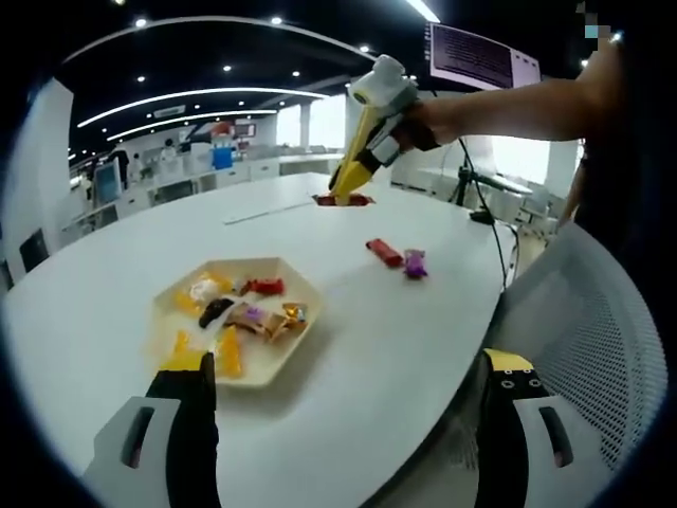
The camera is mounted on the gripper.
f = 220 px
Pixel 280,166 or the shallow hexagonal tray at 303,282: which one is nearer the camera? The shallow hexagonal tray at 303,282, it seems.
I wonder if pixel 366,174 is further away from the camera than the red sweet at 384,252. no
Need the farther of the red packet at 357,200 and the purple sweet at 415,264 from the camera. The more distant is the purple sweet.
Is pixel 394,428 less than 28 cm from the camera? yes
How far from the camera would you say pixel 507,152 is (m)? Estimated at 3.00 m.
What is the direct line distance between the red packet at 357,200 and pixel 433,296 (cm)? Roughly 17 cm.
